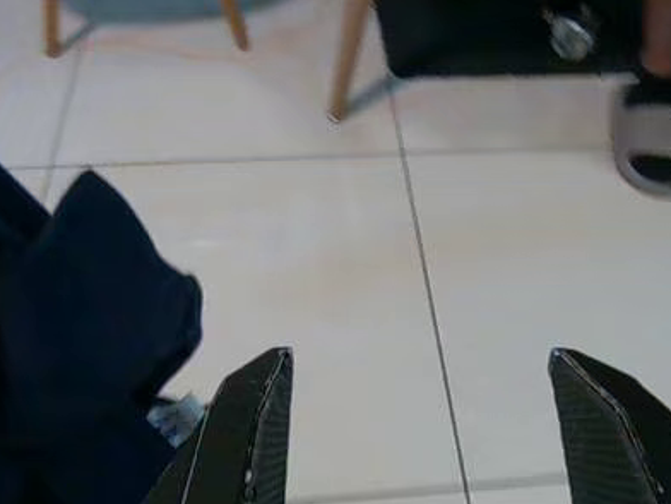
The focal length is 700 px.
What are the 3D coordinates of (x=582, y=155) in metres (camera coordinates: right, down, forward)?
(0.407, -0.159, 1.133)

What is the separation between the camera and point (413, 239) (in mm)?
1022

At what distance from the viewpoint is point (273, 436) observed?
0.304ft

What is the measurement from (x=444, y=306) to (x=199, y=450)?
0.887 metres

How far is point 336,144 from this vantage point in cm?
114.4

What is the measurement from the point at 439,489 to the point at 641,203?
56.6cm

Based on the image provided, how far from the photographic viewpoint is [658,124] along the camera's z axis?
109.2cm

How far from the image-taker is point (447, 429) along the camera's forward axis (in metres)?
0.850

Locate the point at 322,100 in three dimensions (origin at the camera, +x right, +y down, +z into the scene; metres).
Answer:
(-0.022, -0.260, 1.208)

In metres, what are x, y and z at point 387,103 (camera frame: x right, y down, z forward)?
(0.090, -0.255, 1.206)

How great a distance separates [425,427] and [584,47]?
753 millimetres

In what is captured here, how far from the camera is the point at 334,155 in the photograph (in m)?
1.127

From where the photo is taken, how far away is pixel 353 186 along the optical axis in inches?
42.80

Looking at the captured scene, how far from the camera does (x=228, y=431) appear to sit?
0.286 feet

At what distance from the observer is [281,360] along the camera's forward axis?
10.6cm
